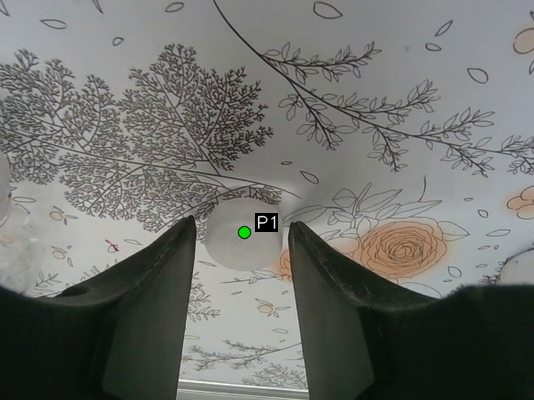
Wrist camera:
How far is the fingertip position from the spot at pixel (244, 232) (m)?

0.006 m

